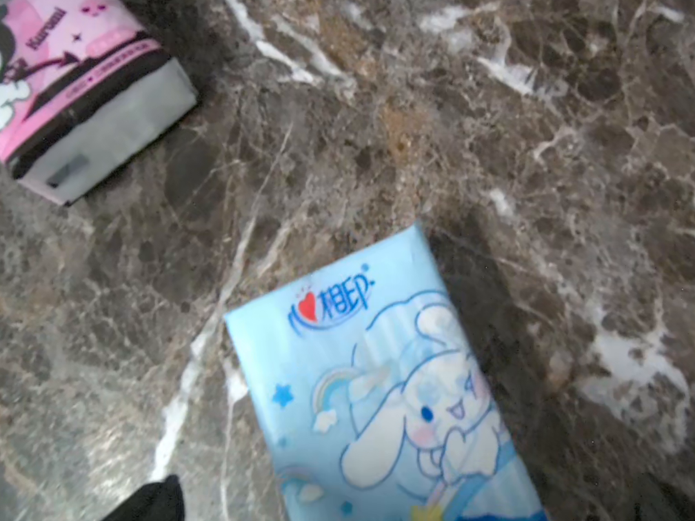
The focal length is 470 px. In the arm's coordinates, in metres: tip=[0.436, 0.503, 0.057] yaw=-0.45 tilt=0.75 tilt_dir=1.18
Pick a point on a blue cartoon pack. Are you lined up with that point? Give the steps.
Blue cartoon pack: at (390, 426)
Going straight down, the gripper lands at: (404, 493)
Offset right in the image ~ -0.003 m
Offset up in the image ~ 0.013 m
Image right, in the arm's axes = (cos(yaw), sin(yaw)) = (cos(-0.45), sin(-0.45)) = (0.900, -0.435)
Image up, in the arm's axes = (-sin(yaw), cos(yaw)) = (0.435, 0.900)
Move = offset right * image right + offset up * image up = -0.003 * (0.900, -0.435) + 0.013 * (0.435, 0.900) = (0.003, 0.013) m
New position = tip + move = (0.436, 0.503) + (0.003, 0.013) = (0.439, 0.516) m
Distance to move = sqrt(0.003**2 + 0.013**2) = 0.013 m
Lined up (within 0.02 m)? 0.013 < 0.02, so yes
